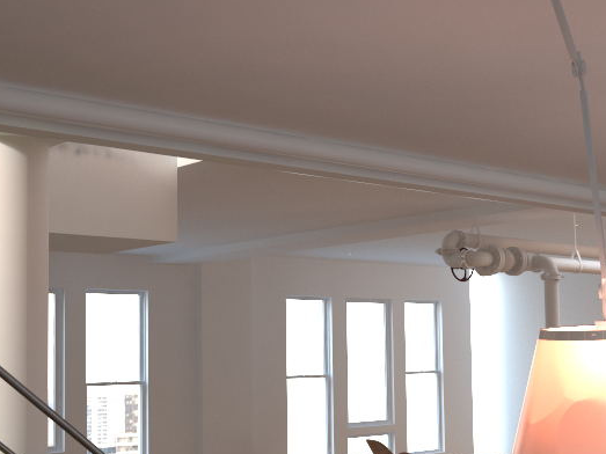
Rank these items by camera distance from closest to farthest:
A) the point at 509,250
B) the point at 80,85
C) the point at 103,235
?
the point at 80,85 → the point at 103,235 → the point at 509,250

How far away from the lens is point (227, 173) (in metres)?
6.33

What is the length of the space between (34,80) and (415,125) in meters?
1.23

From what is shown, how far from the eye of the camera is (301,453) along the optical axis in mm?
12607

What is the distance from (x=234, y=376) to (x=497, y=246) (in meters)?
5.30

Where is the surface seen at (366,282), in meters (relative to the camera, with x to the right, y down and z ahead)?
(0.84, 0.73, 13.50)

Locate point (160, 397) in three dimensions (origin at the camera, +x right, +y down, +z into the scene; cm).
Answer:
(-156, 188, 1135)

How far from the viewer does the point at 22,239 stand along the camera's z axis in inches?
181

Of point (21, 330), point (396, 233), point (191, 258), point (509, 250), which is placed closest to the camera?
point (21, 330)

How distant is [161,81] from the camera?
113 inches

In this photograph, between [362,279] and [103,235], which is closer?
[103,235]

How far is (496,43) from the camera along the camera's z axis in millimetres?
2525

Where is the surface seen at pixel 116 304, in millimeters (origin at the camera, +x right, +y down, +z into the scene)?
(-2010, 839, 11268)

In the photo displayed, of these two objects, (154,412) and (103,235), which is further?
(154,412)

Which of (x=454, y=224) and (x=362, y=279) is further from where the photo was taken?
(x=362, y=279)

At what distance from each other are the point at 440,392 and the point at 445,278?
1.61 meters

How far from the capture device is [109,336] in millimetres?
11170

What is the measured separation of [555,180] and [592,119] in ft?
3.88

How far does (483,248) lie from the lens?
7.34 m

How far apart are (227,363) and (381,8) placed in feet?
32.1

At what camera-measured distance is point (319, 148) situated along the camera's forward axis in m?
3.60

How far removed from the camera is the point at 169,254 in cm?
1109

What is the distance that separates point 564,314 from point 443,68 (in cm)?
1181
